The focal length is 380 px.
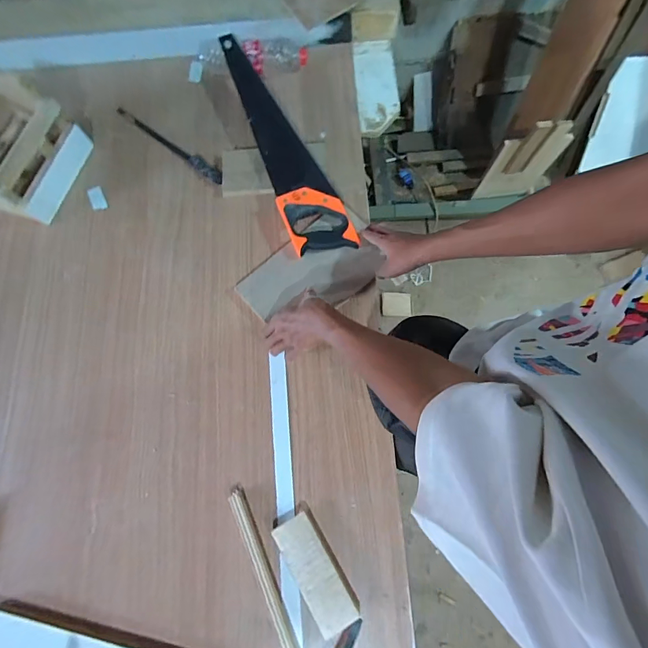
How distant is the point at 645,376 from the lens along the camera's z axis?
0.660 feet

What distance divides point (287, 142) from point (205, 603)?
0.801m

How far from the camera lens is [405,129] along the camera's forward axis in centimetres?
159.7

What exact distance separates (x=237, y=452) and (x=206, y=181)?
1.698ft

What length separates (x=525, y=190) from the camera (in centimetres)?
146.7

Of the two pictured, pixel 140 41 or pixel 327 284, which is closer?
pixel 327 284

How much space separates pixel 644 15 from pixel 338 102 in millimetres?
1106

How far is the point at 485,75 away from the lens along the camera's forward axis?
1.418m

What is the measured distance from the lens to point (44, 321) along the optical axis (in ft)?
2.309

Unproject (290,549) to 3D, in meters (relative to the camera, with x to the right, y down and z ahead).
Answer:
(-0.051, 0.340, 0.575)

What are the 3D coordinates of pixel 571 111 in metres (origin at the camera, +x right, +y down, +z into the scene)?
(0.871, -0.747, 1.337)

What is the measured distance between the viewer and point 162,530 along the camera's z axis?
59.9 centimetres

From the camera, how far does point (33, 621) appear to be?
0.558 metres

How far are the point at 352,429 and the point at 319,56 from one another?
77.8 centimetres

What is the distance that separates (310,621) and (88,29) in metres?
1.186

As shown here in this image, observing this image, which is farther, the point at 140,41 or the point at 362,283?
the point at 140,41

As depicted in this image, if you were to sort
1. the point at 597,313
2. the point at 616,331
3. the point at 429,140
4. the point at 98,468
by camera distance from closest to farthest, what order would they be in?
1. the point at 616,331
2. the point at 597,313
3. the point at 98,468
4. the point at 429,140

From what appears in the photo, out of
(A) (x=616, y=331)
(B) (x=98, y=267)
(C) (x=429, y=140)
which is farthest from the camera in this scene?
(C) (x=429, y=140)

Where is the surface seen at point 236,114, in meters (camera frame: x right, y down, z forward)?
(-0.177, -0.425, 0.770)

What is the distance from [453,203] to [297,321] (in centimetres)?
119.3

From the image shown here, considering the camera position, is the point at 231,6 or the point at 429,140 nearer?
the point at 231,6

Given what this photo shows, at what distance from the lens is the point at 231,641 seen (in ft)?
1.805

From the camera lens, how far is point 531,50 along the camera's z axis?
1377 millimetres
